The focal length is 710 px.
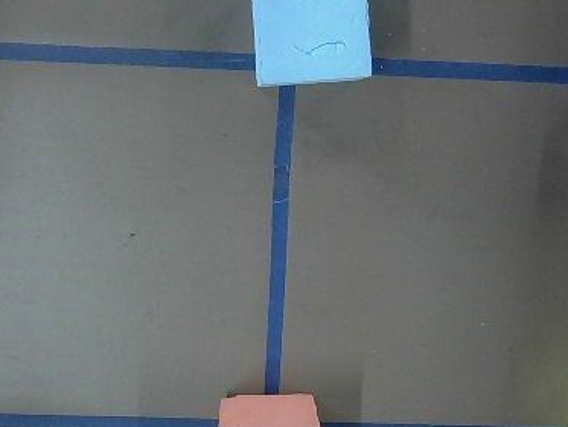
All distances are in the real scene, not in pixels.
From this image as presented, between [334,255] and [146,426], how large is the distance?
0.564ft

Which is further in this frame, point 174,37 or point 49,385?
point 49,385

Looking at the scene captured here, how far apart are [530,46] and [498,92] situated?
3.3 cm

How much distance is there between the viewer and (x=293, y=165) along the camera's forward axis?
449 millimetres

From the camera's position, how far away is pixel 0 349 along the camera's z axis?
45.9 cm

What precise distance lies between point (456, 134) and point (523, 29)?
7.4 centimetres

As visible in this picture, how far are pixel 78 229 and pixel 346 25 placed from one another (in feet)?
0.685

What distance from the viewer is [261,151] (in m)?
0.447

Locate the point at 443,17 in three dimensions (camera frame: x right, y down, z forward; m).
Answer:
(0.097, -0.118, 0.438)

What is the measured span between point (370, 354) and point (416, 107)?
0.537ft

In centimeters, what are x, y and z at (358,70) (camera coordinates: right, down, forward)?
(4.0, -7.6, 38.3)

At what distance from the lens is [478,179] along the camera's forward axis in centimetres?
45.5

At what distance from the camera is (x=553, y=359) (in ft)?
1.562

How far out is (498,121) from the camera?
1.474ft

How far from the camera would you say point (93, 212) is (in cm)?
44.8

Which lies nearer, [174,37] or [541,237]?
[174,37]

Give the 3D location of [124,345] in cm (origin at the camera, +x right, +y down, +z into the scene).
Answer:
(-10.6, 8.7, 46.3)

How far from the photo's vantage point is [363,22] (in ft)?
1.242

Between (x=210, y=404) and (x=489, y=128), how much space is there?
25.6 centimetres

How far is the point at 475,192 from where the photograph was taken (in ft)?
1.496
